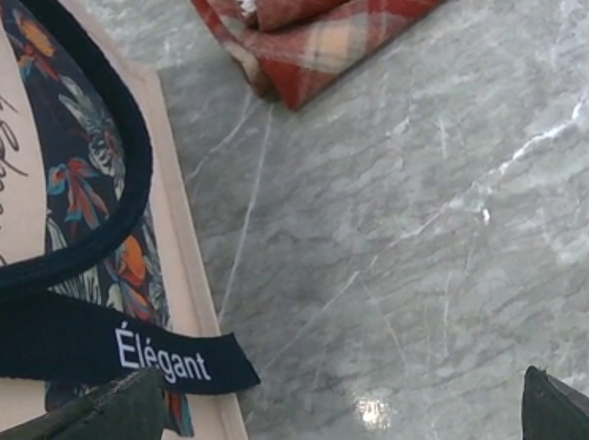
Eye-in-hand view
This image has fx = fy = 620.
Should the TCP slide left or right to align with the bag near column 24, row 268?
For the bag near column 24, row 268, it's left.
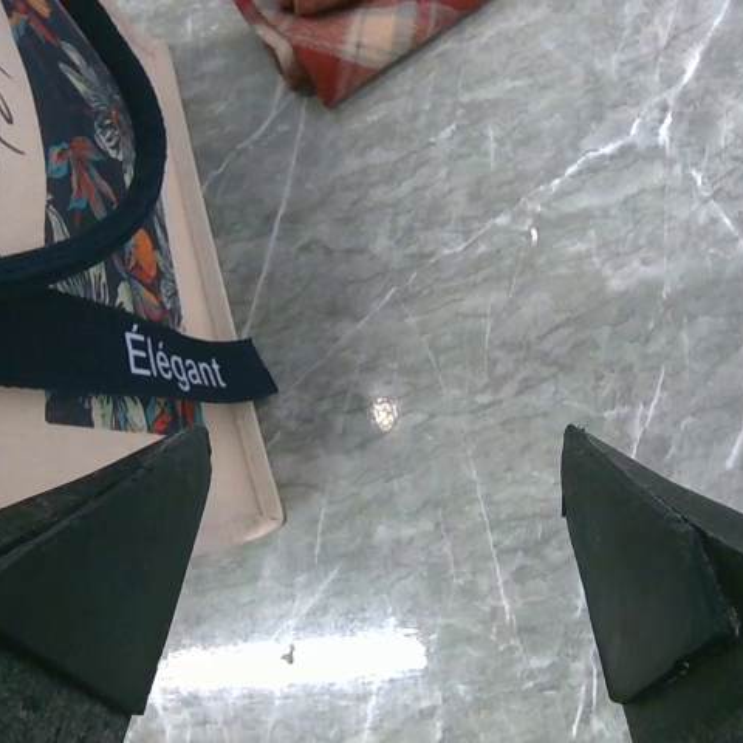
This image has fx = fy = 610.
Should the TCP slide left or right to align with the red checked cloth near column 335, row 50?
For the red checked cloth, it's left.
